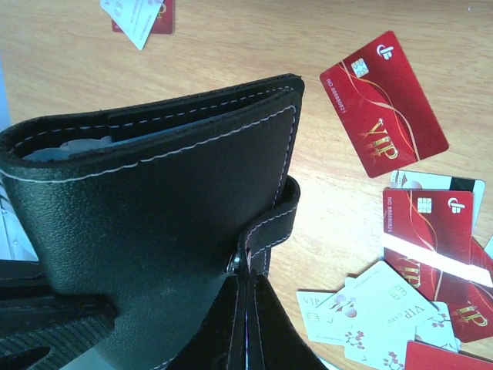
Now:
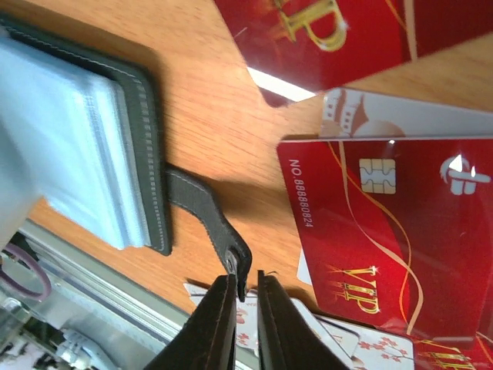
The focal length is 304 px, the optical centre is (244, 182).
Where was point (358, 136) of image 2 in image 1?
[415, 188]
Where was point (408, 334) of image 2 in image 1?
[445, 301]
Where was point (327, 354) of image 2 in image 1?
on the gripper
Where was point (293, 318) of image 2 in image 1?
on the gripper
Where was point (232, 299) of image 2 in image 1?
on the gripper
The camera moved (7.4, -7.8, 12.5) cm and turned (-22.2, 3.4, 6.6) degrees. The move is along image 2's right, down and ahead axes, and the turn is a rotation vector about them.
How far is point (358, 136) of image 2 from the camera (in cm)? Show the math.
Match in image 1: (415, 188)
Lens distortion: small
With the camera's turn undone = (415, 188) rotated by (22.2, -3.4, -6.6) degrees = (397, 46)
Shift in y = 46 - 136 = -90 px
Pixels from centre = 46 - 182 = -136 px
Depth = (focal length × move down - pixels from centre × move ahead) / shift = (304 × (-7.8) - (-136) × 12.5) / (-90) = (-2371.2 - (-1700)) / (-90) = -671.2 / (-90) = 7.5 cm
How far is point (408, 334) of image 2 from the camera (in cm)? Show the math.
Match in image 1: (445, 301)
Lens distortion: small
With the camera's turn undone = (445, 301) rotated by (22.2, -3.4, -6.6) degrees = (415, 156)
Shift in y = 156 - 334 = -178 px
Pixels from centre = 156 - 182 = -26 px
Depth = (focal length × move down - pixels from centre × move ahead) / shift = (304 × (-7.8) - (-26) × 12.5) / (-178) = (-2371.2 - (-325)) / (-178) = -2046.2 / (-178) = 11.5 cm
